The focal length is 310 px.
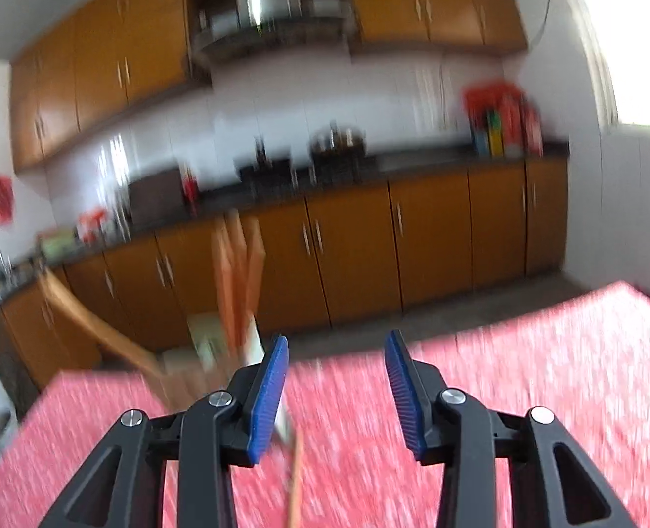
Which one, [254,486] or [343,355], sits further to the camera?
[343,355]

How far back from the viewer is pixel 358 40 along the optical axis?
1333 mm

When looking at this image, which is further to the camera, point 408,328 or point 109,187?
point 109,187

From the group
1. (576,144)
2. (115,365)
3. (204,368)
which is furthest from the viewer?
(115,365)

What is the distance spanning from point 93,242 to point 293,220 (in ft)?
4.352

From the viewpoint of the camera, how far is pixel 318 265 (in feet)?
4.786

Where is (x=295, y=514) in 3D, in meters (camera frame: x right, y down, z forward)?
(-0.031, 0.242, 0.221)

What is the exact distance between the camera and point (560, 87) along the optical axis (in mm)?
1156

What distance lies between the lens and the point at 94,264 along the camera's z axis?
4.500 feet

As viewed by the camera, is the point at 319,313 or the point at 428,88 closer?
the point at 319,313

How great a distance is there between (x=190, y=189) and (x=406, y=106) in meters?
1.472

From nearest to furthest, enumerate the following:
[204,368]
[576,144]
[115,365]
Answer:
[204,368] < [576,144] < [115,365]

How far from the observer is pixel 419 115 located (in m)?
1.755

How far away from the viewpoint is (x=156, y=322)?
1509mm

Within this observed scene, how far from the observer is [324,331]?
1625 mm

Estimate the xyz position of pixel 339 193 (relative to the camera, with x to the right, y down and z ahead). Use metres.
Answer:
(0.063, -0.315, 1.345)

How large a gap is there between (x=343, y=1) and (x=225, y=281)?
2.003 m

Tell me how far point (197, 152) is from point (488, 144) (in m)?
1.857

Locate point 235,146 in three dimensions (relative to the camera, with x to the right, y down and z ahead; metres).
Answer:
(-0.566, -0.737, 1.762)

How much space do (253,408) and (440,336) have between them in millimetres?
1449

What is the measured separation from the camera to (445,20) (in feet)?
3.981

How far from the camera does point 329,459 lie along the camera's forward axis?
0.932ft

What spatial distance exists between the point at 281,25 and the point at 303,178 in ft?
2.703
